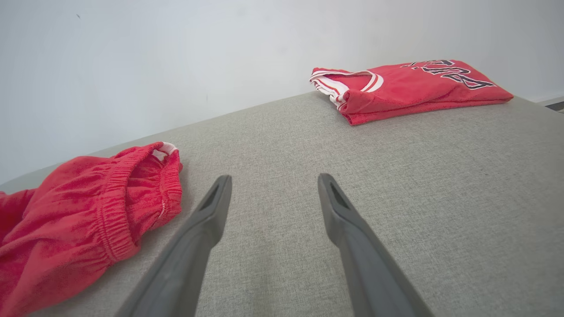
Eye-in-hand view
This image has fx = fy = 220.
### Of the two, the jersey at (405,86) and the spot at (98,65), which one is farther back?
the spot at (98,65)

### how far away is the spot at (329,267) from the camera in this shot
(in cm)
14.6 centimetres

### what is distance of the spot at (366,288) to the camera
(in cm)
6.2 centimetres

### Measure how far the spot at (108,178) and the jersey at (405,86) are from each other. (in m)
0.328 metres

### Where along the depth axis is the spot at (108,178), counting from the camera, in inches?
7.1 inches

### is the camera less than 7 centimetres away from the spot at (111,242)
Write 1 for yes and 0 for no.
0

